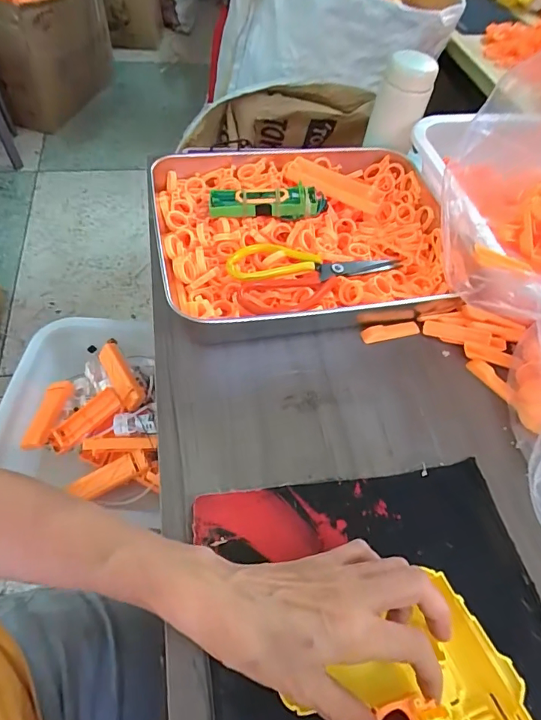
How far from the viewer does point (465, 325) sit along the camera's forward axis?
43.9 cm

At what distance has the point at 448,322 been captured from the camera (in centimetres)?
44.9

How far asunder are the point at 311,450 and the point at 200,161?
0.34 meters

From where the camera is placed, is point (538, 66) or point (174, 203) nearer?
point (174, 203)

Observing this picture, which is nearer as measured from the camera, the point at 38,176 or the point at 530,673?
the point at 530,673

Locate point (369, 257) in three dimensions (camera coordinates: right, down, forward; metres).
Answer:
(0.104, -0.107, 0.468)

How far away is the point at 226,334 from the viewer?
1.358 ft

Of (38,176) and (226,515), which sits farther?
(38,176)

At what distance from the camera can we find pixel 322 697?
238 millimetres

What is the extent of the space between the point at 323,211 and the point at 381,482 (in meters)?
0.29

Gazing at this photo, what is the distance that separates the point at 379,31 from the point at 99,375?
0.76 meters

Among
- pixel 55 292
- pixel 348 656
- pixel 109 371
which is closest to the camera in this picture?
pixel 348 656

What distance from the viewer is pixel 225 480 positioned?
0.34 m

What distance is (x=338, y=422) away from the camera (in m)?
0.38

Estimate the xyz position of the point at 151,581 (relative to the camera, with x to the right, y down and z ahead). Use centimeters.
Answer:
(-6.6, 12.3, 25.0)

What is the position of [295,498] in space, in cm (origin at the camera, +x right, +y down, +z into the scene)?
(1.9, 10.5, 34.0)

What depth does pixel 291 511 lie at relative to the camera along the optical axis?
1.094ft

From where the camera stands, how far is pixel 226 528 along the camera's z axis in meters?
0.32

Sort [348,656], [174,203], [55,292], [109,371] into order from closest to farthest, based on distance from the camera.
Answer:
[348,656] → [174,203] → [109,371] → [55,292]

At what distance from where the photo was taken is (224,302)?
42.5 centimetres

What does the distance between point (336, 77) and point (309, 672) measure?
39.70 inches

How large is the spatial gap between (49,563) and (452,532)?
10.85 inches

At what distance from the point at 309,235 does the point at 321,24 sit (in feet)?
1.99
